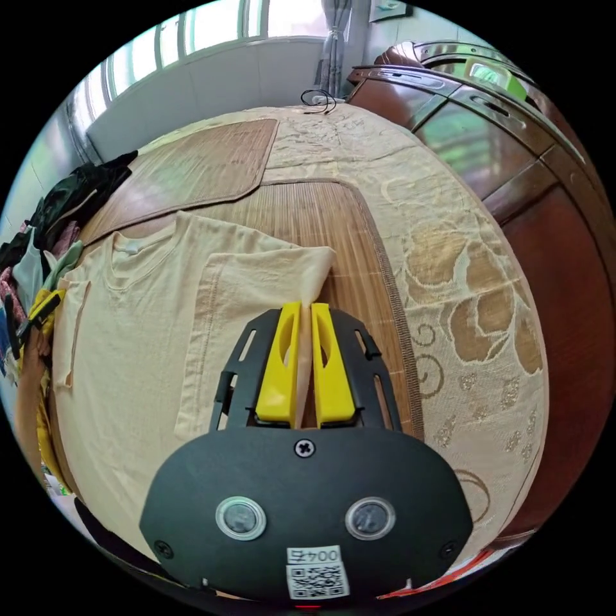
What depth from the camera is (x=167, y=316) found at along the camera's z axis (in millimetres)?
182

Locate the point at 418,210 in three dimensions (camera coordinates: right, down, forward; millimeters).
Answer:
(184, -164, 233)

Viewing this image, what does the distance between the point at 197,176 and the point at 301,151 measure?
0.258 metres

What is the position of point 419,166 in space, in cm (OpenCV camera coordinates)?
(22.9, -29.3, 24.8)

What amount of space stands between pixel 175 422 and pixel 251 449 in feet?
0.584

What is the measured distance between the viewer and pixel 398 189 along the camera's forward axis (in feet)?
0.848

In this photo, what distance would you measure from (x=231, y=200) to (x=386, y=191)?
27.9 centimetres

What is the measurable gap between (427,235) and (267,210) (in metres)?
0.248

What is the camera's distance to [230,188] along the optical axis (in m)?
0.276

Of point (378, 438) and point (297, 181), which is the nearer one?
point (378, 438)

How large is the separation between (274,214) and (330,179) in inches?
5.61

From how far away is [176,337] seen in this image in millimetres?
175

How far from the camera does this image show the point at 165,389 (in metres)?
0.154

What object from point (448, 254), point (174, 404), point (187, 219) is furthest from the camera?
point (187, 219)

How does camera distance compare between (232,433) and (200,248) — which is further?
(200,248)

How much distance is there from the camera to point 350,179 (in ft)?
0.928

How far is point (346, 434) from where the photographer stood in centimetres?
4.8

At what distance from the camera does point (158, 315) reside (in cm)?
18.1

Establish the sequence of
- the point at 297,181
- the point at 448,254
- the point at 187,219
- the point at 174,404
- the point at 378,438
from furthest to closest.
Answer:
the point at 297,181 → the point at 187,219 → the point at 448,254 → the point at 174,404 → the point at 378,438

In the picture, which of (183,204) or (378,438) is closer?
(378,438)

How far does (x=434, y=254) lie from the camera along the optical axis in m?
0.210

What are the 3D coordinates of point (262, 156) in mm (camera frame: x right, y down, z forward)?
(-107, -366, 324)

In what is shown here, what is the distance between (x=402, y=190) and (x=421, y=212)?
0.066 meters
